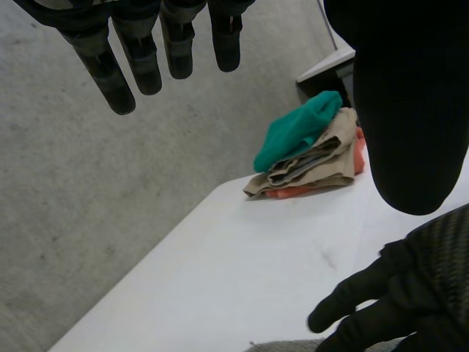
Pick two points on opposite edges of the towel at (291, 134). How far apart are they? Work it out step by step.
Real size ≈ 21.3 cm
Edges: (256, 157), (341, 104)
Size in pixels = sqrt((341 - 256)^2 + (157 - 104)^2) = 100 px
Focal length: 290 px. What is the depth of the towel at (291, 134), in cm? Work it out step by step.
Distance from the camera = focal length * real size / size in pixels = 290 * 21.3 / 100 = 61.8 cm
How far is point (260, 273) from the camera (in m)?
0.437
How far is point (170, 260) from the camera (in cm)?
63.7
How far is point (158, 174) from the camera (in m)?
0.829
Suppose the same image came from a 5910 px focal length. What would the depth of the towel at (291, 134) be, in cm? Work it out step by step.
Distance from the camera = focal length * real size / size in pixels = 5910 * 21.3 / 100 = 1258.8 cm
